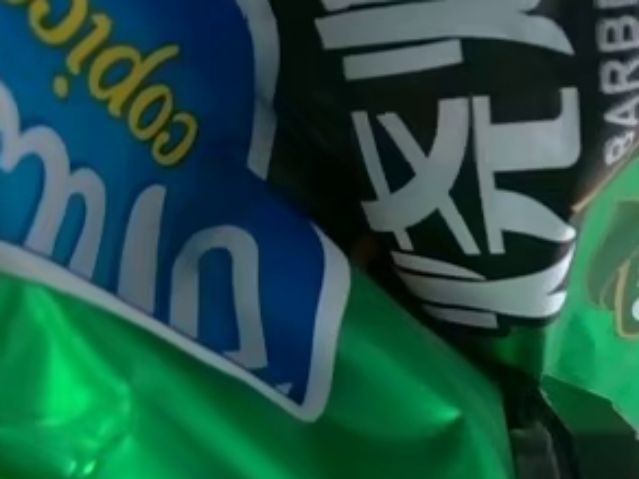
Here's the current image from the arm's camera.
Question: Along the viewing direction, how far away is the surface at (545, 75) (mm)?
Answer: The depth is 67 mm.

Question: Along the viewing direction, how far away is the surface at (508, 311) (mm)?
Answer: The depth is 76 mm.

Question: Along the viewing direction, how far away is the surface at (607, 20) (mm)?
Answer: The depth is 67 mm.

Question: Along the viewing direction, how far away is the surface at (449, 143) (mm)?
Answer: The depth is 69 mm.

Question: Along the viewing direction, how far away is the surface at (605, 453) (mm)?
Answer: The depth is 69 mm.

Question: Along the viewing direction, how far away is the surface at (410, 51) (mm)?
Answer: The depth is 68 mm.

